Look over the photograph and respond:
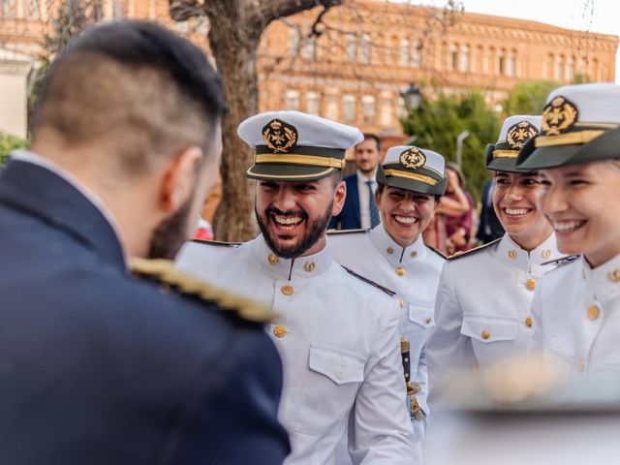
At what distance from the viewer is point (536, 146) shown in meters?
2.44

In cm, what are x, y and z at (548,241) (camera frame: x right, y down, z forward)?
(107, 4, 392)

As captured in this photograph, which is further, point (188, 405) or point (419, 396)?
point (419, 396)

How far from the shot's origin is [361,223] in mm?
6988

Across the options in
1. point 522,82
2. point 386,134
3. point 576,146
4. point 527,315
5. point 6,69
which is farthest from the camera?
point 522,82

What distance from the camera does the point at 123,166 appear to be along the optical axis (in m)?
1.41

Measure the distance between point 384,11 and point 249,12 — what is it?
235cm

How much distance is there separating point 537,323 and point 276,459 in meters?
1.57

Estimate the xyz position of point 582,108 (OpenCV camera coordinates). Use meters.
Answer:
(0.74, -0.33, 2.37)

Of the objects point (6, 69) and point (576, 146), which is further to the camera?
point (6, 69)

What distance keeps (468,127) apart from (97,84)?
4075cm

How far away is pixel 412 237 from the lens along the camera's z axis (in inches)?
183

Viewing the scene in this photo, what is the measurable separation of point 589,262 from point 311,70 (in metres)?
8.47

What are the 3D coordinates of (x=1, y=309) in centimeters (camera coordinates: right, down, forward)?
(-44, 11, 124)

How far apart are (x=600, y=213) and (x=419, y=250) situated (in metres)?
2.55

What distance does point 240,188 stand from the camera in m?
7.73

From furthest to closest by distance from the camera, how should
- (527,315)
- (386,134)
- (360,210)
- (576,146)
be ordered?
(386,134), (360,210), (527,315), (576,146)

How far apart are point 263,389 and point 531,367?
45cm

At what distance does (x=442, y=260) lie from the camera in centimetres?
493

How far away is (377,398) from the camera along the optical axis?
3062 mm

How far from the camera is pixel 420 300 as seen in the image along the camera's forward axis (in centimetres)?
462

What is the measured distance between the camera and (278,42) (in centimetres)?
2495

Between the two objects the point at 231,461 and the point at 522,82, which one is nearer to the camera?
the point at 231,461
